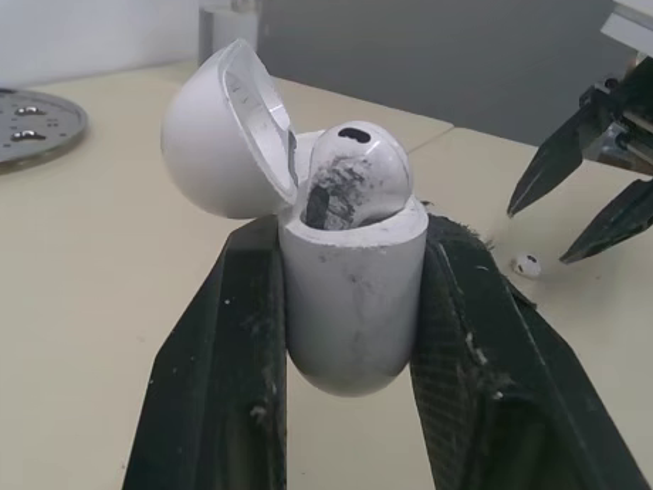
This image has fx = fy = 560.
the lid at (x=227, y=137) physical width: 2 cm
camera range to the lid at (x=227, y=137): 7 cm
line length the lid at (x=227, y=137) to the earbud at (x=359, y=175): 2 cm
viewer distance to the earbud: 7 cm
